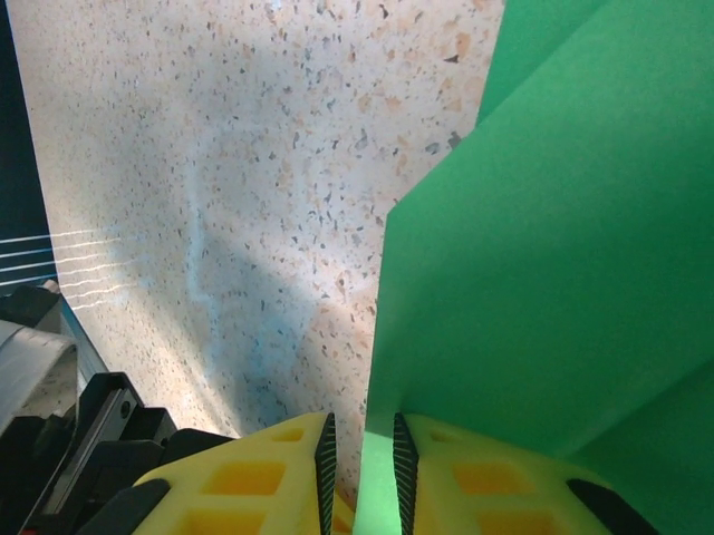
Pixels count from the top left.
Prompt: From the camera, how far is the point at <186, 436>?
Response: approx. 13.5 centimeters

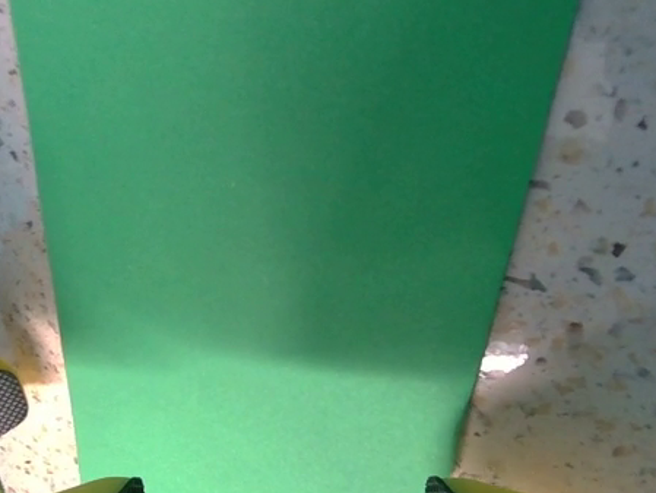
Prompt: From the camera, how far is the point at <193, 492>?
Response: approx. 13.8 centimeters

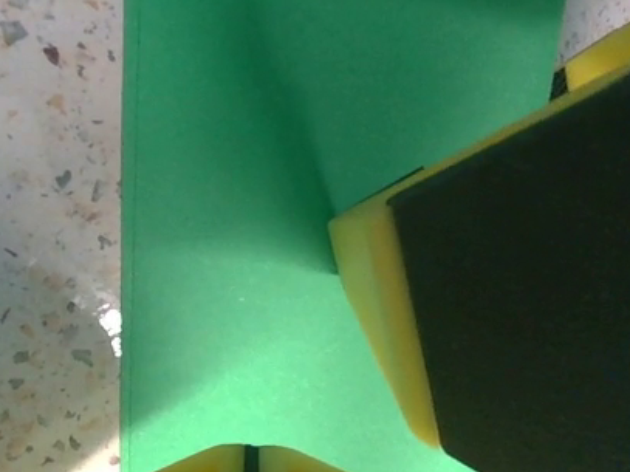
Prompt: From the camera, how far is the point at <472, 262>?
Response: approx. 7.0 centimeters

